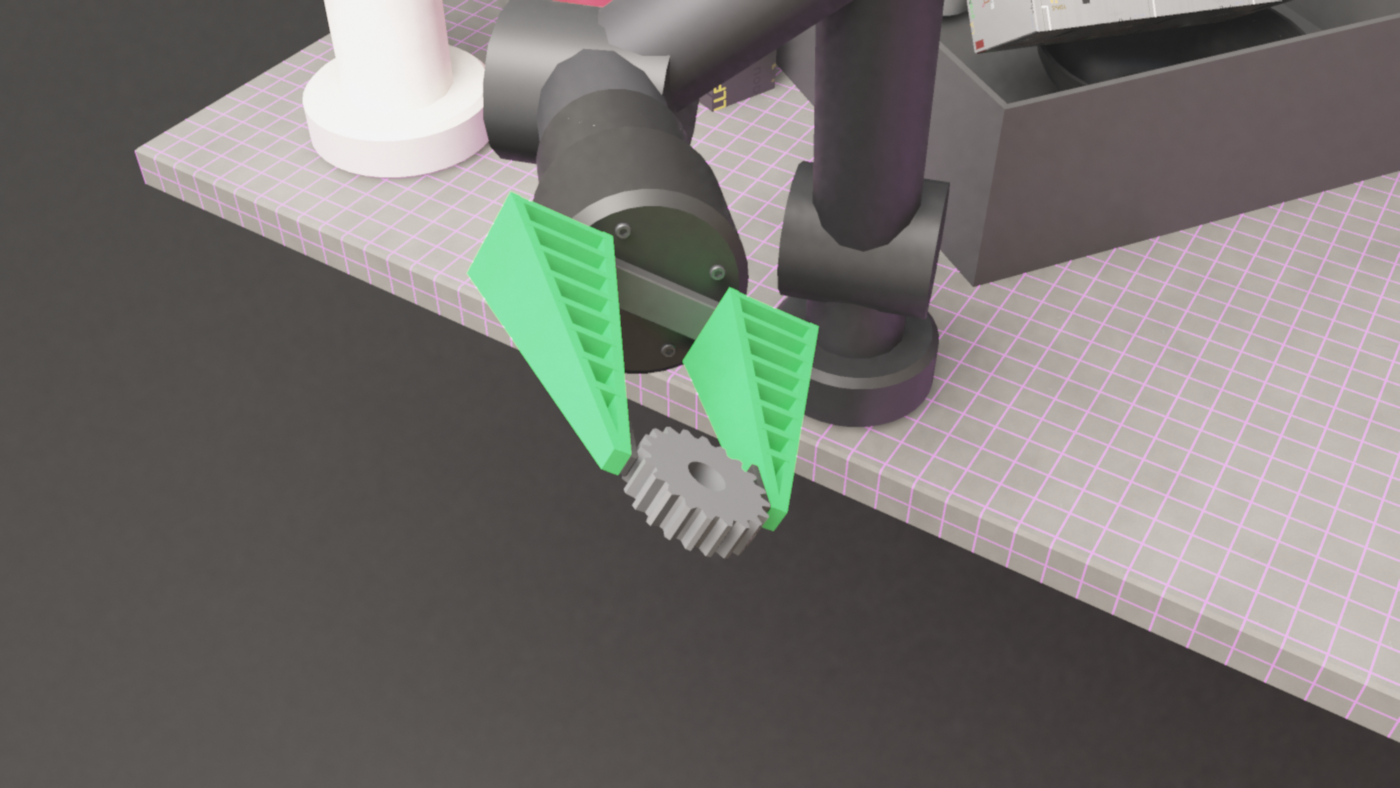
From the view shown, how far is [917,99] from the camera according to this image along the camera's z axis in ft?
1.897

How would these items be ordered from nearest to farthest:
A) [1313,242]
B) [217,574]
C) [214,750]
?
[1313,242] < [214,750] < [217,574]

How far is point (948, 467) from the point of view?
0.697m

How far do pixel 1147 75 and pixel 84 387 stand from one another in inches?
66.98

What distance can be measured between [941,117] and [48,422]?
62.41 inches

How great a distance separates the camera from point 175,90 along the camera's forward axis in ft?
8.520

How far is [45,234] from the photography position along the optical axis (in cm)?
226.6

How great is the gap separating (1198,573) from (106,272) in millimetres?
1969

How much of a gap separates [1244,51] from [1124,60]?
0.710 ft

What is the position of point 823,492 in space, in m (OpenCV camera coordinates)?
(0.167, 0.133, 1.849)

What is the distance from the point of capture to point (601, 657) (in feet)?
5.419

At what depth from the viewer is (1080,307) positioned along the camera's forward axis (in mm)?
790

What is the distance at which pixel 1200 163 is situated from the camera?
0.810m

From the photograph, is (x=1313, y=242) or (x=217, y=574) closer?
(x=1313, y=242)

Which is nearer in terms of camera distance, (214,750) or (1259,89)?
(1259,89)

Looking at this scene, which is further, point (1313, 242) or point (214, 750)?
point (214, 750)

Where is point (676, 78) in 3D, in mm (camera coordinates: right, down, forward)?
(-9, -125, 541)

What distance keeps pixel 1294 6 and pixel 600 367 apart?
2.886ft

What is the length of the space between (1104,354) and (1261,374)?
0.084 m

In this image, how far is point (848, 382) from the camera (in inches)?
27.33

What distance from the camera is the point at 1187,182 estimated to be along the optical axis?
0.817 meters

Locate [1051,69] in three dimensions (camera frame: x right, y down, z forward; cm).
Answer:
(23.0, -21.3, 89.6)

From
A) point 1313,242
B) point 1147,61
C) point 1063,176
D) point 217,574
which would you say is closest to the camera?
point 1063,176
